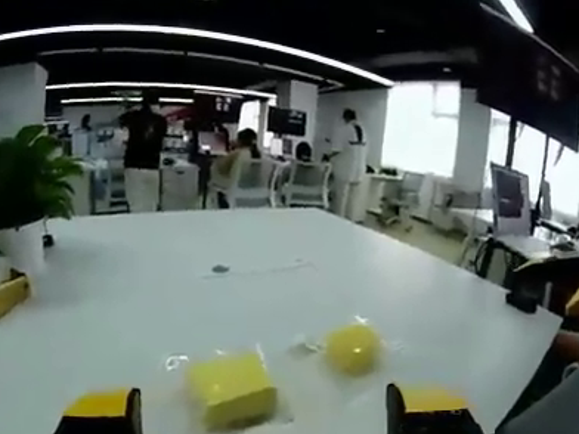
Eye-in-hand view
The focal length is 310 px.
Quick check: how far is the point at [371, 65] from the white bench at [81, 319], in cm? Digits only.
572.1
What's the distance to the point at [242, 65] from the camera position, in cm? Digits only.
585.3
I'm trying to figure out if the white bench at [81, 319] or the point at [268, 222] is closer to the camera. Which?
white bench at [81, 319]
